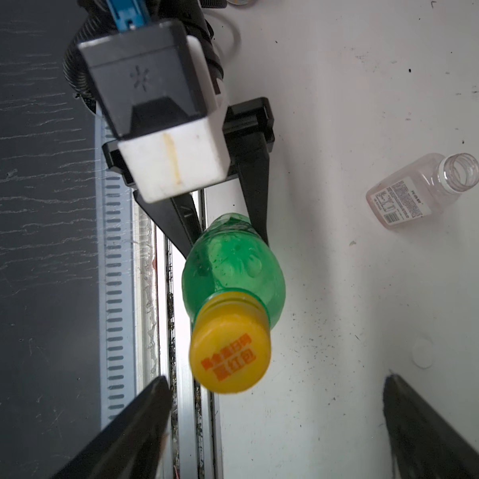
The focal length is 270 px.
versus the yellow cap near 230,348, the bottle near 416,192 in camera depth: farther
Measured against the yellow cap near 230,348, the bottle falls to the right in the image.
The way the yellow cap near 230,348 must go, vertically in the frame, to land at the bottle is up.
